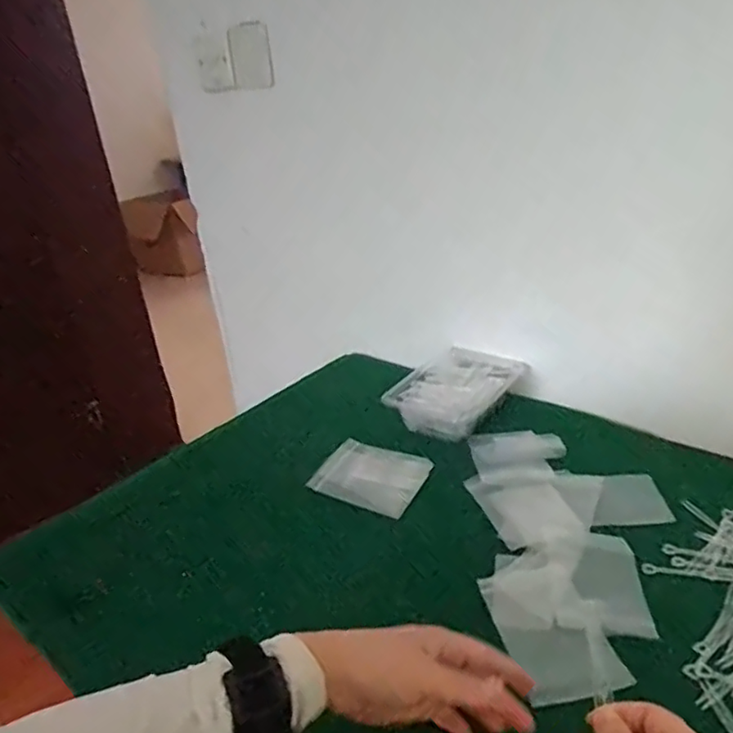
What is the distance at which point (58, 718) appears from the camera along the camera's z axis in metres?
0.333

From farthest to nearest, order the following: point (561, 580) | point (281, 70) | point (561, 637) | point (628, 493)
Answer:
1. point (281, 70)
2. point (628, 493)
3. point (561, 580)
4. point (561, 637)

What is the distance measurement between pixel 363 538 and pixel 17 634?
32.3 cm

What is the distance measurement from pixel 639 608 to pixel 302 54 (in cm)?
86.5

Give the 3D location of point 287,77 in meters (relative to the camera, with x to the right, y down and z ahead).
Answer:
(-0.122, -0.448, 0.947)

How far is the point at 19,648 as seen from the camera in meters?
0.530

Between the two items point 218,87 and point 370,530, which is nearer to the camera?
point 370,530

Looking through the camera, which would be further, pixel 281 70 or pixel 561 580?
pixel 281 70

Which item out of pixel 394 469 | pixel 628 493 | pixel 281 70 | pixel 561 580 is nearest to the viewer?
pixel 561 580

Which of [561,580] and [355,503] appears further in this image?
[355,503]

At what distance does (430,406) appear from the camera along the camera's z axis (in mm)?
766

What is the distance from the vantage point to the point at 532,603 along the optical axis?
51.5 cm

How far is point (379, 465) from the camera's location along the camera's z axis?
730 millimetres

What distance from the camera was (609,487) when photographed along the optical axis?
0.639 meters

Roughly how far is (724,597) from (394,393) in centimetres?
41.7

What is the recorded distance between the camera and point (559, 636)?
489 millimetres

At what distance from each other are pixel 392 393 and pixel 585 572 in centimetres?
32.9

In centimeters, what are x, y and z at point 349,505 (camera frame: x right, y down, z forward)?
(-1.8, 15.3, 67.2)

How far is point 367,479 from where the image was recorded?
69.9 cm

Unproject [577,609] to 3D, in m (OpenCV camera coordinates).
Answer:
(0.176, 0.202, 0.508)

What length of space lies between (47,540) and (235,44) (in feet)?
2.358

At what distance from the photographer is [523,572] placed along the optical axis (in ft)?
1.792

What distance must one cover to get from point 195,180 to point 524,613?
3.121 ft
